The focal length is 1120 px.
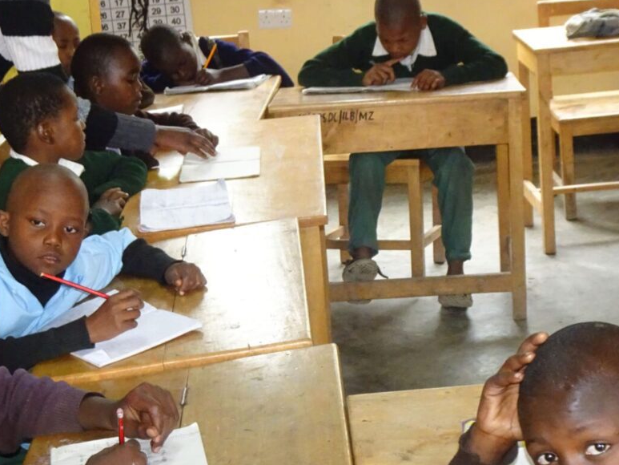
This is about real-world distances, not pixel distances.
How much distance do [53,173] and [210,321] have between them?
43 centimetres

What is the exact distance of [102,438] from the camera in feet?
5.17

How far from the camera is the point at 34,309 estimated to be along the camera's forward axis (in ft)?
6.87

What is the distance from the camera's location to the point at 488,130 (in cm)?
382

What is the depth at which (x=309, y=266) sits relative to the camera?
2696 mm

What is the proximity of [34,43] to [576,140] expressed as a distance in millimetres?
3883

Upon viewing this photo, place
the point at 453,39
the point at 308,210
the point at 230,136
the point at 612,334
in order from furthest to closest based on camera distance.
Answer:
1. the point at 453,39
2. the point at 230,136
3. the point at 308,210
4. the point at 612,334

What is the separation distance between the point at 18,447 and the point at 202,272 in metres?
0.64

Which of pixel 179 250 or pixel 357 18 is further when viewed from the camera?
pixel 357 18

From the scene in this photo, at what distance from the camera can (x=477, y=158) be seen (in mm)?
6010

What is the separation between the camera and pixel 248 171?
9.89 ft

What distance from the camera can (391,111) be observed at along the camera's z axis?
12.5 feet

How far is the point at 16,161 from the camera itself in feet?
8.25

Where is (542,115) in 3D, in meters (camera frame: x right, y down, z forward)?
(0.93, -0.47, 4.48)

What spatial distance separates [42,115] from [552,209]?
2.48 m

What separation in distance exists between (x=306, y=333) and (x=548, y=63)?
110 inches

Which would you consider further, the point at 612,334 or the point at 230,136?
the point at 230,136

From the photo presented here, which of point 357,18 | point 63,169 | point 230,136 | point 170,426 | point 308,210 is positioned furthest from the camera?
point 357,18

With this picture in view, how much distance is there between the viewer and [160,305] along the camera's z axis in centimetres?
210

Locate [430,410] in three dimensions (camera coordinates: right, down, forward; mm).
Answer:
(181, 265, 1673)

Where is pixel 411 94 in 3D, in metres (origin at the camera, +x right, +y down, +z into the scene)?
(0.35, -0.47, 3.87)

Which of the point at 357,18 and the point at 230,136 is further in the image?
the point at 357,18

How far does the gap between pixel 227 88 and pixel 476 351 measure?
4.67 ft
